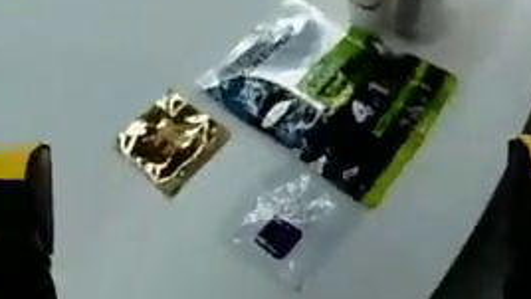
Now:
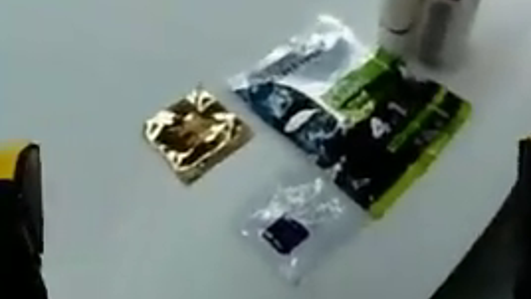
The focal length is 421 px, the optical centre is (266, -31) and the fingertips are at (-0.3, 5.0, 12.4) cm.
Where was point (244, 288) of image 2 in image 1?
[241, 298]
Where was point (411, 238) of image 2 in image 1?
[408, 227]
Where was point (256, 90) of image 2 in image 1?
[228, 86]
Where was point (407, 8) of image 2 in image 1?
out of view
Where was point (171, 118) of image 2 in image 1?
[144, 128]
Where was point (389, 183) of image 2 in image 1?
[379, 169]
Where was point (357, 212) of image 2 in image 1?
[350, 205]
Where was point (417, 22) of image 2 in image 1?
out of view
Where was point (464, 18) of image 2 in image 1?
out of view
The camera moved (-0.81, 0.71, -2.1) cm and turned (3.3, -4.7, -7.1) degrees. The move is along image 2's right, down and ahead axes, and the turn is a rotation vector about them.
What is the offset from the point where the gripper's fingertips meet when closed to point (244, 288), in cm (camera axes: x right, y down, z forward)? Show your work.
Same point in image 1: (241, 298)
Lens distortion: too large to triangulate
Depth ~ 19.4 cm
Right of the camera ~ -1.3 cm
Down from the camera ~ 18.7 cm
From the fingertips = (right, down, depth) - fingertips = (-1.3, 18.7, 19.4) - (-0.3, 5.0, 12.4) = (-1.0, 13.7, 7.0) cm
Is that point where the fingertips would close? no
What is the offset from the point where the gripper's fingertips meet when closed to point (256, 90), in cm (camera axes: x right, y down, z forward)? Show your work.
Same point in image 1: (228, 86)
Lens distortion: small
Without the rotation = (228, 86) rotated by (-3.3, 4.7, 7.1) degrees = (246, 108)
Disparity in y = 108 - 90 = 18 px
Pixels from centre = 108 - (-31) = 139 px
Depth = (focal length * move down - pixels from centre * move ahead) / disparity = (421 * 0.71 - 139 * (-2.1)) / 18 = (298.91 - (-291.9)) / 18 = 590.81 / 18 = 32.8 cm
Right of the camera ~ -0.8 cm
Down from the camera ~ 9.7 cm
From the fingertips = (right, down, depth) - fingertips = (-0.8, 9.7, 32.8) - (-0.3, 5.0, 12.4) = (-0.5, 4.7, 20.4) cm
Is that point where the fingertips would close? no
